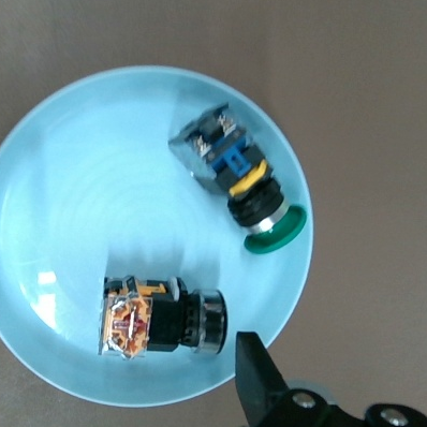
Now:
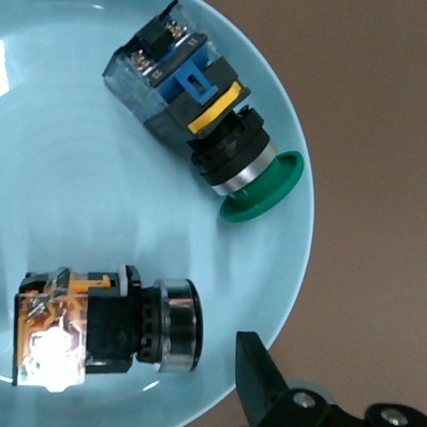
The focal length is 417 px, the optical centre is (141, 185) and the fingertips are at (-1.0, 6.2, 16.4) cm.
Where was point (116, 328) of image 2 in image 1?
[169, 322]
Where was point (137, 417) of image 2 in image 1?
[175, 383]
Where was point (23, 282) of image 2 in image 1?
[105, 285]
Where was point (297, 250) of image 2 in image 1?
[297, 276]
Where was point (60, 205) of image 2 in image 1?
[131, 231]
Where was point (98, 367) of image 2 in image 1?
[155, 346]
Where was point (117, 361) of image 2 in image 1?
[168, 343]
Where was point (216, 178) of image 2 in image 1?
[244, 223]
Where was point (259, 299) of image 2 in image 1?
[266, 307]
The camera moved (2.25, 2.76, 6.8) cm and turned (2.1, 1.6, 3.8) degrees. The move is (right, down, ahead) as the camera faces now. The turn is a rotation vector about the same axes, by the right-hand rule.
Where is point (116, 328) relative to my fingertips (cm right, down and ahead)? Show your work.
Same point in image 1: (169, 322)
Lens distortion: small
With the camera's turn undone = (169, 322) rotated by (-2.1, -1.6, -3.8) degrees = (167, 337)
Parallax in x = 167 - 116 = 51 px
Pixels from centre = 167 - 141 = 26 px
Depth = (focal length * move right - pixels from centre * move ahead) / parallax = (417 * 2.25 - 26 * 6.8) / 51 = (938.25 - 176.8) / 51 = 761.45 / 51 = 14.9 cm
Right of the camera = (x - centre x) * depth / focal length = (116 - 141) * 14.9 / 417 = -0.9 cm
Down from the camera = (y - centre y) * depth / focal length = (328 - 185) * 14.9 / 417 = 5.1 cm
From the fingertips = (right, down, depth) - fingertips = (-0.9, 5.1, 14.9) - (-1.0, 6.2, 16.4) = (0.1, -1.1, -1.5) cm
Would closing now pinch that exact spot? maybe
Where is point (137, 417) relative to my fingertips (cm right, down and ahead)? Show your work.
Same point in image 1: (175, 383)
Lens distortion: small
With the camera's turn undone = (175, 383) rotated by (-2.1, -1.6, -3.8) degrees = (178, 399)
Parallax in x = 178 - 137 = 41 px
Pixels from centre = 178 - 141 = 37 px
Depth = (focal length * move right - pixels from centre * move ahead) / parallax = (417 * 2.25 - 37 * 6.8) / 41 = (938.25 - 251.6) / 41 = 686.65 / 41 = 16.7 cm
Right of the camera = (x - centre x) * depth / focal length = (137 - 141) * 16.7 / 417 = -0.2 cm
Down from the camera = (y - centre y) * depth / focal length = (417 - 185) * 16.7 / 417 = 9.3 cm
From the fingertips = (right, down, depth) - fingertips = (-0.2, 9.3, 16.7) - (-1.0, 6.2, 16.4) = (0.8, 3.1, 0.3) cm
Would closing now pinch that exact spot? no
